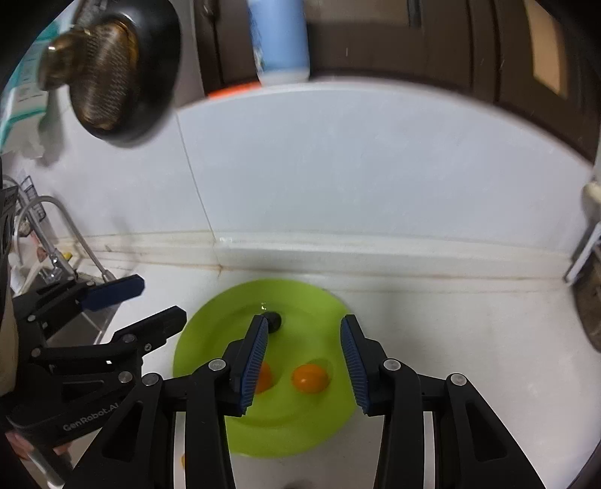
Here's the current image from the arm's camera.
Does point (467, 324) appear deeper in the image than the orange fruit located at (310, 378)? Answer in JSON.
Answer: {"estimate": true}
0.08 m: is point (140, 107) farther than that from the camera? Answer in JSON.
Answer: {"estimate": true}
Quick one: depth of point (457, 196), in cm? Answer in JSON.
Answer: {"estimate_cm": 23.1}
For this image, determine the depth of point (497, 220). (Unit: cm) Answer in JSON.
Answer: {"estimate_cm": 23.8}
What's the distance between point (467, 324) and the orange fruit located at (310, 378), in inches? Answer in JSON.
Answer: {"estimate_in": 8.6}
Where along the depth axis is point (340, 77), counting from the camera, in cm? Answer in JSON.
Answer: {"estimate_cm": 20.6}
